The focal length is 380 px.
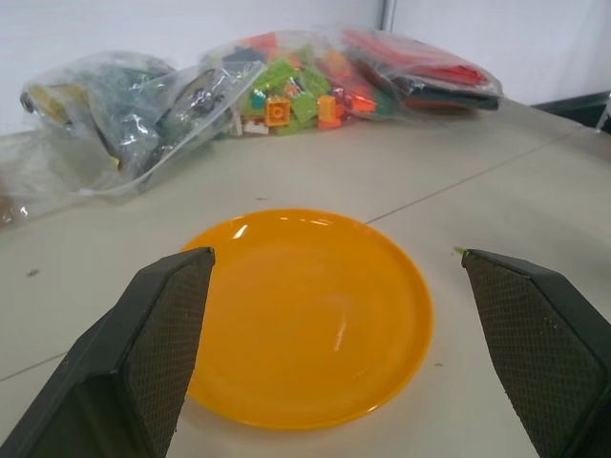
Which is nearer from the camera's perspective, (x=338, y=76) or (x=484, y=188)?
(x=484, y=188)

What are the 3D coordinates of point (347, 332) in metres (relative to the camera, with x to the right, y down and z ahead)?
(0.030, 0.077, 0.281)

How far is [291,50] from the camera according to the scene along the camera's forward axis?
63.7cm

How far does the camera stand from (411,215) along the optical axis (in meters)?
0.412

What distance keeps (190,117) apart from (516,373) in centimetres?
42.3

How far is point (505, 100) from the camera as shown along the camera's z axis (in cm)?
70.5

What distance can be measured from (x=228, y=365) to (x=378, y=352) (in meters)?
0.104

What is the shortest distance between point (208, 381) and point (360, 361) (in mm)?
102

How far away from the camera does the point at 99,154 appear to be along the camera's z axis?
39.6 cm

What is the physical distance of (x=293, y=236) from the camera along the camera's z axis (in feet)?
1.186

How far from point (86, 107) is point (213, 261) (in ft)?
1.303

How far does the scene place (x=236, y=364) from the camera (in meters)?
0.253

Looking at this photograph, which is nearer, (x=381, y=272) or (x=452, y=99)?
(x=381, y=272)

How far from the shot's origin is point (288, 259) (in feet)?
1.124

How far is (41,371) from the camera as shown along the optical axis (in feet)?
0.824

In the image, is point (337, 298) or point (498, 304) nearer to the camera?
point (498, 304)

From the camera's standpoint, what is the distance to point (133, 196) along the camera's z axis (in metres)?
0.421

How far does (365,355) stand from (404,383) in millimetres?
34

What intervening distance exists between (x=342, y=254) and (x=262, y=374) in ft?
0.453

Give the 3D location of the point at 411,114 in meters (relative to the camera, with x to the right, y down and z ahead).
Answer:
(0.162, -0.179, 0.586)

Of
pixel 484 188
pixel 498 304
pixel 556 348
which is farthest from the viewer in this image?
pixel 484 188

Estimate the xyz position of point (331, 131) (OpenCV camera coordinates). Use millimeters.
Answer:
(36, -148, 568)

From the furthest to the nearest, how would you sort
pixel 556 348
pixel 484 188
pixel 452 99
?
1. pixel 452 99
2. pixel 484 188
3. pixel 556 348
